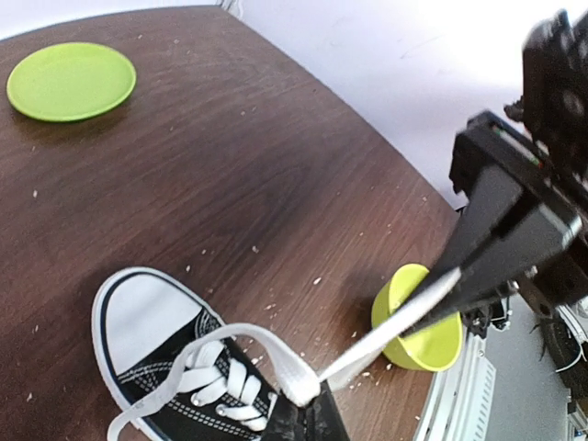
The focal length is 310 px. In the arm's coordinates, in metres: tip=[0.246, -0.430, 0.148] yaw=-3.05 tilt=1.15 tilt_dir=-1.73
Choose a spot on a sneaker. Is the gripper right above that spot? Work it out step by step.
Sneaker: at (178, 376)
Going straight down, the gripper lands at: (228, 406)
Gap right in the picture ≈ -0.031 m
Gap up in the picture ≈ 0.012 m
Picture right, in the arm's axes = (cos(yaw), sin(yaw)) = (cos(-3.05), sin(-3.05)) = (-0.996, -0.091)
Picture up, in the arm's axes = (-sin(yaw), cos(yaw)) = (0.091, -0.996)
Move = gap right · picture right + gap up · picture up = -0.031 · (-0.996, -0.091) + 0.012 · (0.091, -0.996) = (0.032, -0.009) m
New position = tip + move = (0.246, -0.430) + (0.032, -0.009) = (0.278, -0.439) m
Distance to move = √(0.032² + (-0.009)²) = 0.033 m
Lined up (within 0.02 m)? 0.033 ≥ 0.02, so no
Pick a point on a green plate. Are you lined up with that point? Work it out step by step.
Green plate: at (68, 82)
Going straight down, the gripper lands at: (228, 406)
Gap right in the picture ≈ -0.237 m
Gap up in the picture ≈ 0.268 m
Picture right, in the arm's axes = (cos(yaw), sin(yaw)) = (cos(-3.05), sin(-3.05)) = (-0.996, -0.091)
Picture up, in the arm's axes = (-sin(yaw), cos(yaw)) = (0.091, -0.996)
Move = gap right · picture right + gap up · picture up = -0.237 · (-0.996, -0.091) + 0.268 · (0.091, -0.996) = (0.260, -0.245) m
New position = tip + move = (0.246, -0.430) + (0.260, -0.245) = (0.506, -0.675) m
Distance to move = √(0.260² + (-0.245)²) = 0.357 m
Lined up (within 0.02 m)? 0.357 ≥ 0.02, so no
